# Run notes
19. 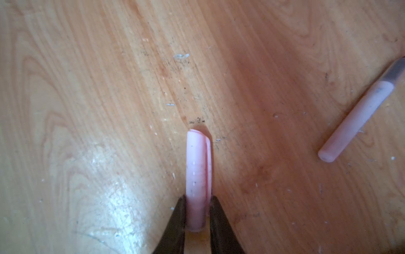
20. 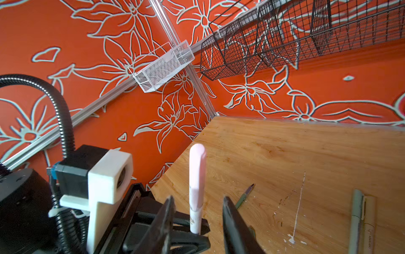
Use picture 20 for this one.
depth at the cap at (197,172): 0.105 m
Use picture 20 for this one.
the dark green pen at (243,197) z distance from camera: 0.425 m
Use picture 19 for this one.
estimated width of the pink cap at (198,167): 0.018 m
